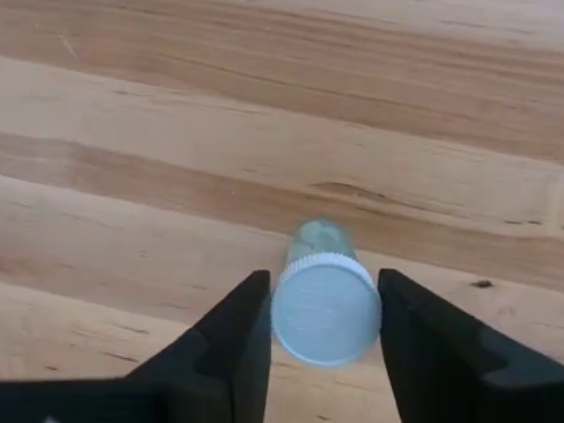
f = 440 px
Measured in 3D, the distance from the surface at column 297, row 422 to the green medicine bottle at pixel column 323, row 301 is 10.6 centimeters.
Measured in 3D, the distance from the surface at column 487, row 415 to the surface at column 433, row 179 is 11.2 centimeters.
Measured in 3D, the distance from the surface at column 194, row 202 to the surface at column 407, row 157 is 8.0 centimeters.
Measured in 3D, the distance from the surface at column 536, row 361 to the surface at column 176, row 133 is 13.6 centimeters.
